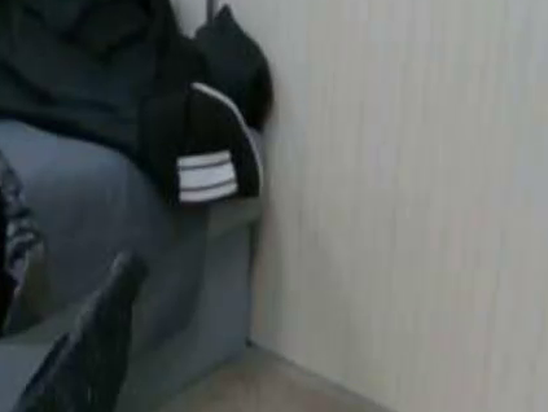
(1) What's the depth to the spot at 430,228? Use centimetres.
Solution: approx. 83.4 centimetres
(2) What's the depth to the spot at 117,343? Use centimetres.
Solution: approx. 11.6 centimetres
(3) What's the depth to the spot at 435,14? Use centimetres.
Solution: approx. 80.0 centimetres
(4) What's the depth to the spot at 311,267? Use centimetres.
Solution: approx. 96.6 centimetres
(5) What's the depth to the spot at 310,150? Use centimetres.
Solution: approx. 94.3 centimetres
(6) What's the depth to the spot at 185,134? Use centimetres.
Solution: approx. 85.5 centimetres
